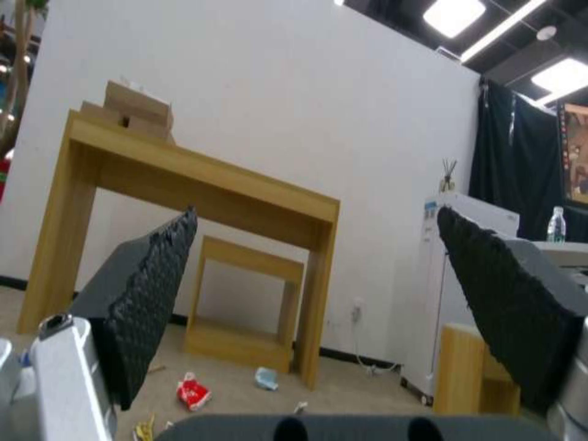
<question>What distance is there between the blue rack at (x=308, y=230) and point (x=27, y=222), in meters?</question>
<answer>No blue rack in this image.</answer>
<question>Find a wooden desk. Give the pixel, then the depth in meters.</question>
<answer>(x=202, y=178), 1.5 m</answer>
